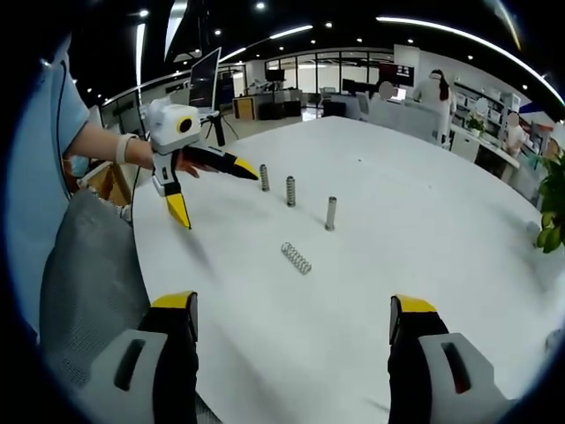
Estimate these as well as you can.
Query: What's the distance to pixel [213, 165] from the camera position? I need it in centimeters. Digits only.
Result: 29.1
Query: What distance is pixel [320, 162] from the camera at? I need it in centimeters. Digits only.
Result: 50.4
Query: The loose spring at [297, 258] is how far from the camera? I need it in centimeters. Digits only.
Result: 24.8
